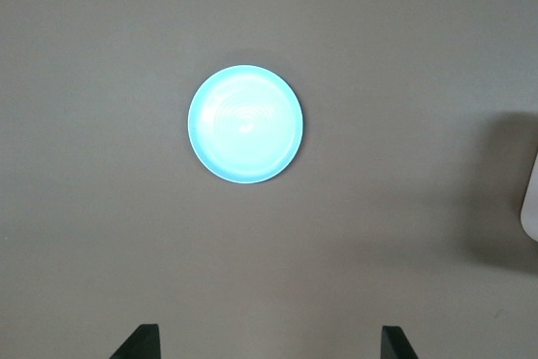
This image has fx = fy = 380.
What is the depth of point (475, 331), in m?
0.655
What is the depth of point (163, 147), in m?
0.628
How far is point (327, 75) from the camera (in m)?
0.595
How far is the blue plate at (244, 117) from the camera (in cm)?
59.8
